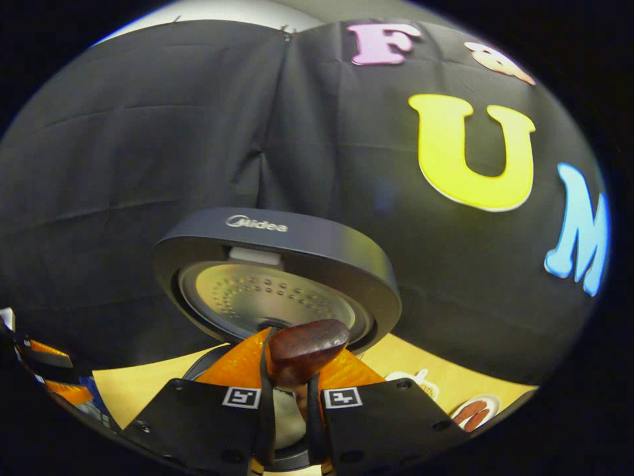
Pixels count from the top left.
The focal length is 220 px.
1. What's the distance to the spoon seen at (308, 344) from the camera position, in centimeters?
7.1 cm.
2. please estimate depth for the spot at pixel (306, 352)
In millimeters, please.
68 mm.
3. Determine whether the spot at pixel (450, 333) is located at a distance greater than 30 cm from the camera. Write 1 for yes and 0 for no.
1
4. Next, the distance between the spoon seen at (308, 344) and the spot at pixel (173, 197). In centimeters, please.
79.8 cm.
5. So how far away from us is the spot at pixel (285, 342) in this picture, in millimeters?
72 mm.
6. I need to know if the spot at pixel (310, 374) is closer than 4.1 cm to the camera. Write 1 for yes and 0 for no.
0
